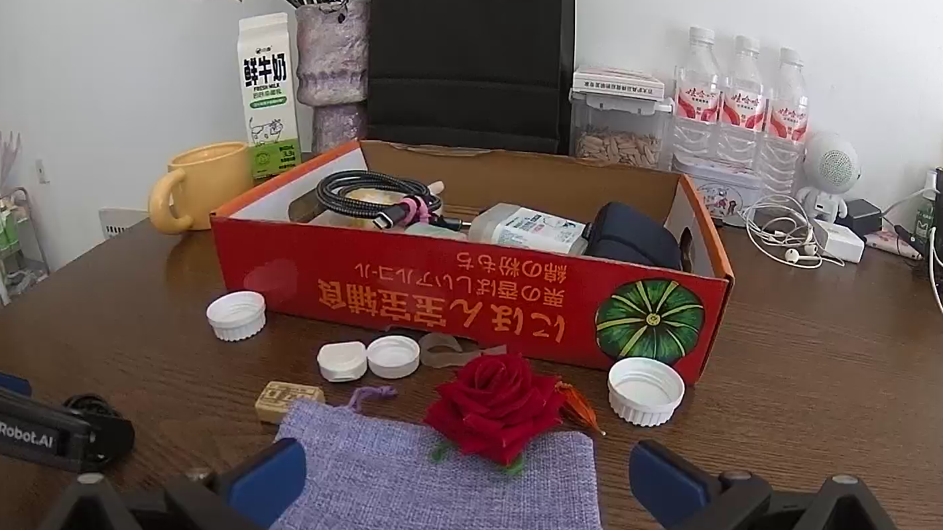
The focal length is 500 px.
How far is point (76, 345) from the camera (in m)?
0.291
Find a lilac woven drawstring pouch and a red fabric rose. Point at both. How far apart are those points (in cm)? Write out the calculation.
Lilac woven drawstring pouch: at (441, 503), depth ≈ 19.3 cm
Red fabric rose: at (498, 401), depth ≈ 20.9 cm
Difference across the image ≈ 4.7 cm
Depth difference = 20.9 − 19.3 = 1.6 cm
Distance = √(difference across the image² + depth difference²) = √(4.7² + 1.6²) = 5.0 cm
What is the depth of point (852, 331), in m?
0.324
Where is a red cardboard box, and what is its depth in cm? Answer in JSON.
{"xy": [468, 305], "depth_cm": 28.1}
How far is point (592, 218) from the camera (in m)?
0.458
